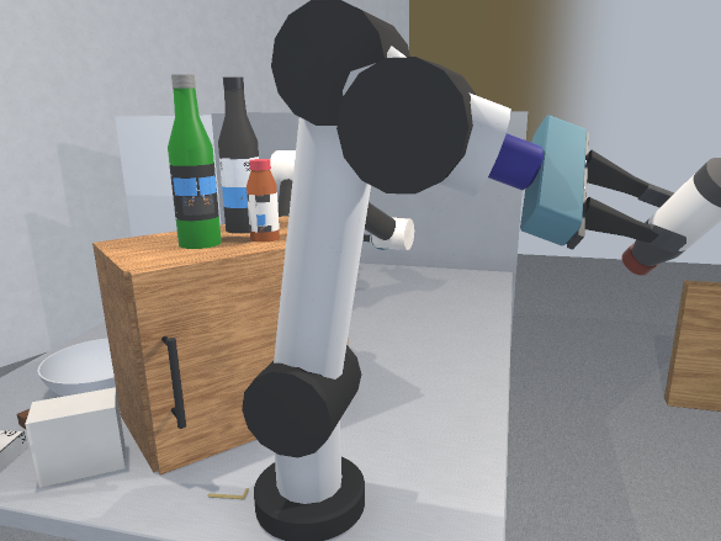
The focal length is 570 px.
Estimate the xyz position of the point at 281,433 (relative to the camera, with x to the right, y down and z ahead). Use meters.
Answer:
(-0.087, 0.179, 0.618)

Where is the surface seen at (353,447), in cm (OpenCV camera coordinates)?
(-1.1, 26.0, 82.5)

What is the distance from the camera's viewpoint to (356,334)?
1.23 metres

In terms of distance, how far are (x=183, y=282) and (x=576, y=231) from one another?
487 millimetres

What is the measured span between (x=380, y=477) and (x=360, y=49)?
1.782 feet

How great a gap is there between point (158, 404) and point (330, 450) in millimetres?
250

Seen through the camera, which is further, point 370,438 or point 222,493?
point 370,438

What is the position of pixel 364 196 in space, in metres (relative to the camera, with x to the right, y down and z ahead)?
(0.004, -0.073, 0.564)

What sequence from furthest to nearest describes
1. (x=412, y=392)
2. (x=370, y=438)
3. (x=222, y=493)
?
(x=412, y=392)
(x=370, y=438)
(x=222, y=493)

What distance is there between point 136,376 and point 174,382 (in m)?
0.07

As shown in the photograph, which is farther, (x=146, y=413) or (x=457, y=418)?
(x=457, y=418)

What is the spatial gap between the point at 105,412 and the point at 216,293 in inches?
8.53

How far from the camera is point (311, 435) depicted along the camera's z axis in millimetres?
608

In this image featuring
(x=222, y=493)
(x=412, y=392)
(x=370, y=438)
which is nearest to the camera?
(x=222, y=493)

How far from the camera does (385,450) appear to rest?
2.682ft

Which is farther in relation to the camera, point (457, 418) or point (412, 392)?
point (412, 392)

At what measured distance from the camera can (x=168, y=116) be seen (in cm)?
242.4

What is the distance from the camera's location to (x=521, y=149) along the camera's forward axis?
47.5 centimetres

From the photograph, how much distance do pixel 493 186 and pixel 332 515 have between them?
1163 mm

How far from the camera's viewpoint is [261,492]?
2.234 feet

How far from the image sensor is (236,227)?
0.88 m

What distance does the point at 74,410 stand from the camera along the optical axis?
74.9 centimetres

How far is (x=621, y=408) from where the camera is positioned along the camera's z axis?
2.53m
